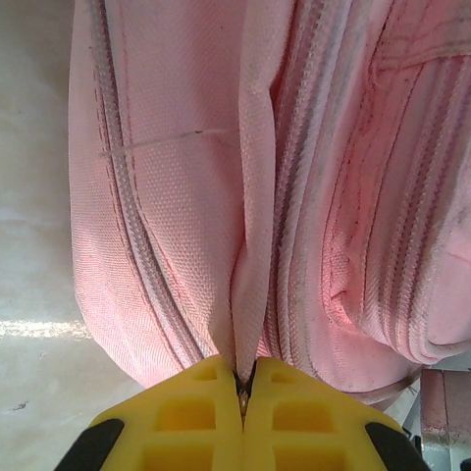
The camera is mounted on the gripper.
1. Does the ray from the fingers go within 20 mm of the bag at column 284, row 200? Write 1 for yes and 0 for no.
0
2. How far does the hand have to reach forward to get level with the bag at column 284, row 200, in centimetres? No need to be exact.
2
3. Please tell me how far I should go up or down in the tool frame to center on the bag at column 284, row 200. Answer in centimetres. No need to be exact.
4 up
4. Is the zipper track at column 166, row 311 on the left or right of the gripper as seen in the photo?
left
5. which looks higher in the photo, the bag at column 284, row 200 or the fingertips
the bag at column 284, row 200
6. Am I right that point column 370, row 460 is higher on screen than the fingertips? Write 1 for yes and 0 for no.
0
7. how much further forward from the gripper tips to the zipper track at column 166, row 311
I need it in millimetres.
15
